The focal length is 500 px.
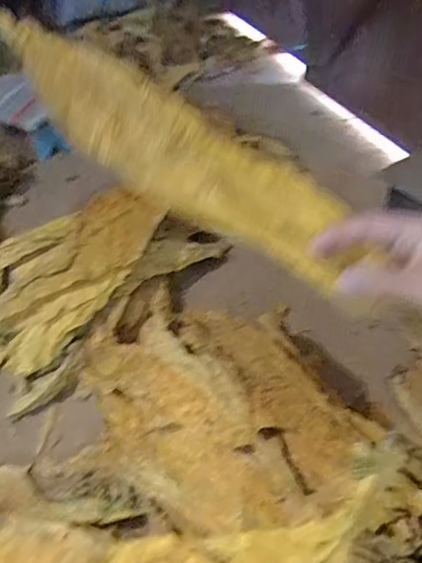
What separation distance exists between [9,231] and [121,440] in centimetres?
88.0

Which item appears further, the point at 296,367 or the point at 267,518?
the point at 296,367

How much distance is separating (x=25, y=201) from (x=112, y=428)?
2.745ft

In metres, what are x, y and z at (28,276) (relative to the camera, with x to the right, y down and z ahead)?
(-0.338, -0.008, 0.921)

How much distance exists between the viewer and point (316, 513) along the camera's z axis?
0.297 m

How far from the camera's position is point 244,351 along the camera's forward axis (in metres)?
0.716

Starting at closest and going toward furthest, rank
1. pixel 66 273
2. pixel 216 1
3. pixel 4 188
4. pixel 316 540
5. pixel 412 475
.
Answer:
pixel 316 540
pixel 412 475
pixel 66 273
pixel 4 188
pixel 216 1

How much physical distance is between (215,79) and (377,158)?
870mm

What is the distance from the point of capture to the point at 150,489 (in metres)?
0.734

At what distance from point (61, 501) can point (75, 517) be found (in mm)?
58

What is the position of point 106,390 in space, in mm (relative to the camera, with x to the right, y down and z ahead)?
(-174, 181, 831)

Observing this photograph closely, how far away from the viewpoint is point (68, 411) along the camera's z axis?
89.9 cm

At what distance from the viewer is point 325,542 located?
28.6cm

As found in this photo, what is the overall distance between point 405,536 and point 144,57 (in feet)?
6.654

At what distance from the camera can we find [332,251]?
337 millimetres

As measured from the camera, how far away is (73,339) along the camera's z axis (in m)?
0.925

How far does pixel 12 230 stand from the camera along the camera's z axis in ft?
4.698

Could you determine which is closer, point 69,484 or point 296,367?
point 296,367

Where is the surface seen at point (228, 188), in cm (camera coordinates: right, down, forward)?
(1.3, -6.9, 37.2)

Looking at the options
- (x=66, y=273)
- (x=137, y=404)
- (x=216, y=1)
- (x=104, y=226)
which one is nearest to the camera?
(x=137, y=404)

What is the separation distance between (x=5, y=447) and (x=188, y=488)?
0.371m

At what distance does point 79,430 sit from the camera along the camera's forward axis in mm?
863

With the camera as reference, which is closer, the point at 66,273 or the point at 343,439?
the point at 343,439
